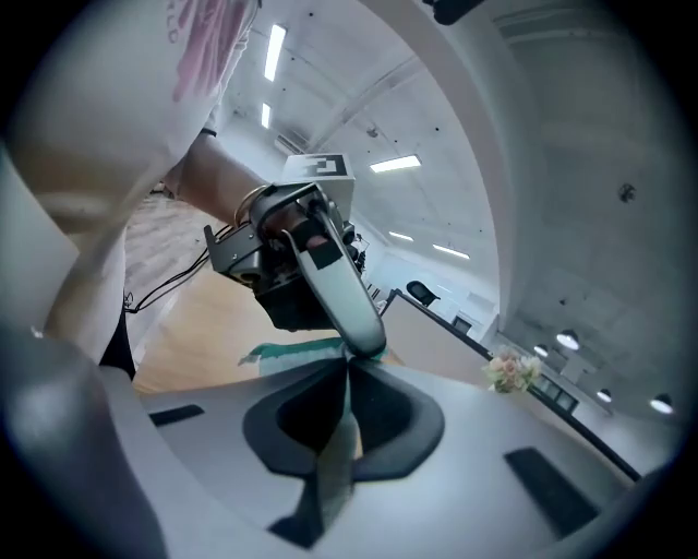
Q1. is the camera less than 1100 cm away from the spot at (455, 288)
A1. Yes.

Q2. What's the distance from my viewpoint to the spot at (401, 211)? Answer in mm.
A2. 5231 mm.

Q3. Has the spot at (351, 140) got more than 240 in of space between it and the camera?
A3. No.

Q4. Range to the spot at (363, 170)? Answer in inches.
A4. 172.0 in.

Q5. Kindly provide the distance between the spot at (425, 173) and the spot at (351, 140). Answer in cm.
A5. 196.7 cm.

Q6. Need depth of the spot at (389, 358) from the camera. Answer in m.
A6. 0.627 m.

